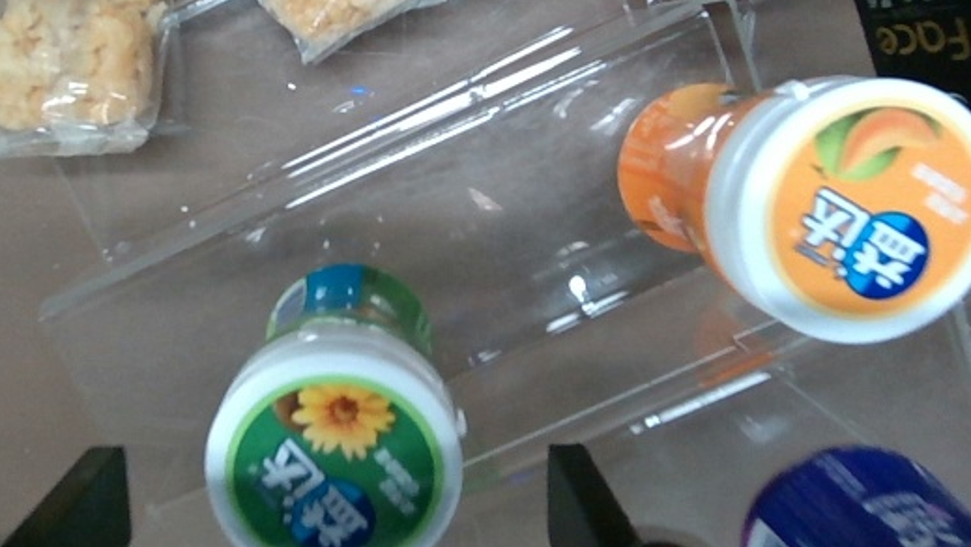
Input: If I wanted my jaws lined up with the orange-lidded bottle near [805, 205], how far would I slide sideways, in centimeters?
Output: Looks like 9.2 cm right.
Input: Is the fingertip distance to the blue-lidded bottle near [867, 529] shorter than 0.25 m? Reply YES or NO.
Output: YES
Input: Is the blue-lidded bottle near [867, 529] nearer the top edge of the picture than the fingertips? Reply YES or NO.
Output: NO.
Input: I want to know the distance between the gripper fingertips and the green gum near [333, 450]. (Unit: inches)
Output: 0.2 in from the fingertips.
